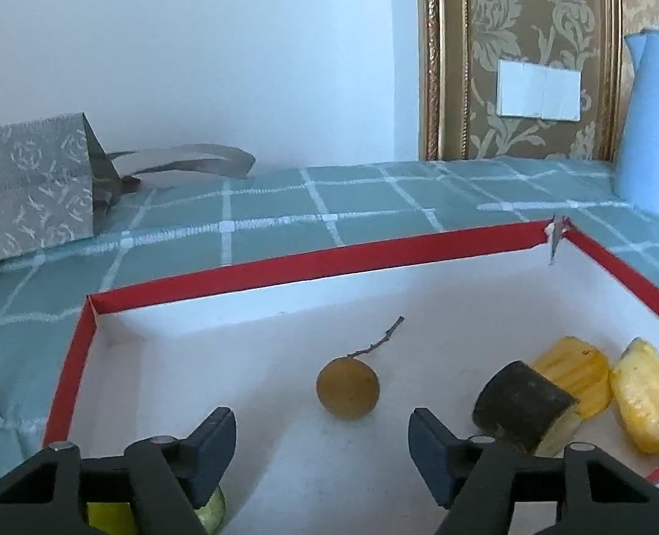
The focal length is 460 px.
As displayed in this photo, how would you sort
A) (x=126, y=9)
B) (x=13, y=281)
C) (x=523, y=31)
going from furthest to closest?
(x=523, y=31), (x=126, y=9), (x=13, y=281)

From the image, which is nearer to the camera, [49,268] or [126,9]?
[49,268]

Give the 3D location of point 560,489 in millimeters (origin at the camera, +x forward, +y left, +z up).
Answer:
(77, -48, -45)

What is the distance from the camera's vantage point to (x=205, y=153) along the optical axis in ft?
1.604

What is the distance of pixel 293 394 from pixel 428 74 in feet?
1.762

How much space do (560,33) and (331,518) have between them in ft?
2.540

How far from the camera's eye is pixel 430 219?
395mm

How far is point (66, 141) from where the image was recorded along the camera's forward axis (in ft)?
1.146

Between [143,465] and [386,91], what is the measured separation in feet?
2.311

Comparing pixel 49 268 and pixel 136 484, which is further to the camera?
pixel 49 268

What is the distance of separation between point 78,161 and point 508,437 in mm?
397

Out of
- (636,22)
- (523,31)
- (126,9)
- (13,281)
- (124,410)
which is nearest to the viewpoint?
(124,410)

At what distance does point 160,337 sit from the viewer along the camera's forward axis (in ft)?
0.802

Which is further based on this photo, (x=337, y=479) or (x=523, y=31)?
(x=523, y=31)

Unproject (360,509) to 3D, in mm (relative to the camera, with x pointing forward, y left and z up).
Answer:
(151, -12, -88)

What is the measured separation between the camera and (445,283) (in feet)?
0.940

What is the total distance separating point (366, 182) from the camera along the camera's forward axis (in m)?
0.497

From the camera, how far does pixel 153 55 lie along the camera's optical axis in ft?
1.926

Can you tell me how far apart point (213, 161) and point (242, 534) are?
431 millimetres

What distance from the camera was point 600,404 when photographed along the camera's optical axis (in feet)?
0.566

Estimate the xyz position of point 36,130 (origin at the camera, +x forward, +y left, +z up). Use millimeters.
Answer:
(333, 259, 128)

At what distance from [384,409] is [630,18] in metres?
0.945

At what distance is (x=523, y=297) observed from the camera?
10.81 inches
